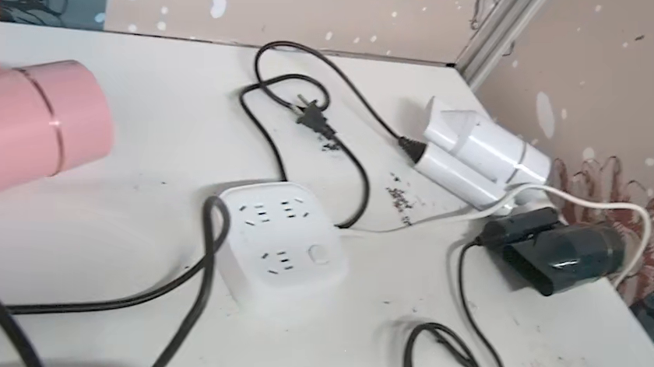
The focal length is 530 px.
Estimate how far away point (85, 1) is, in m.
0.488
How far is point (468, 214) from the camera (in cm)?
57.3
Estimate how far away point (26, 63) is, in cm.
41.9
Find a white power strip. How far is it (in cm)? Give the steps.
Position in the image: (284, 263)
Edge pixels: (256, 184), (296, 300)
Span in the image = sqrt((296 - 256)**2 + (300 - 184)**2) = 123 px
True span ~ 9.7 cm
Distance = focal length * true span / span in the image = 530 * 9.7 / 123 = 41.8 cm
